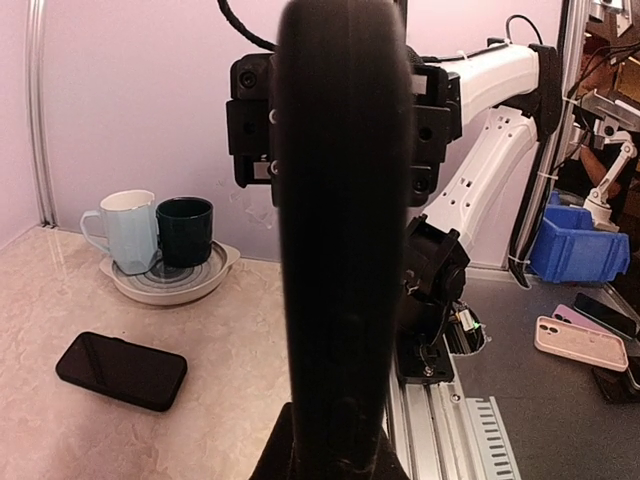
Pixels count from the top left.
If a left-to-right scan line sweeps across the photo, does it pass the gripper after or before the pale blue mug? Format: JSON
Answer:
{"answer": "after"}
If arms enter from the left and right edges of the photo and the nearer arm always does the grasp, should the right arm take the plate seen at (165, 285)? Format: JSON
Answer:
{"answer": "no"}
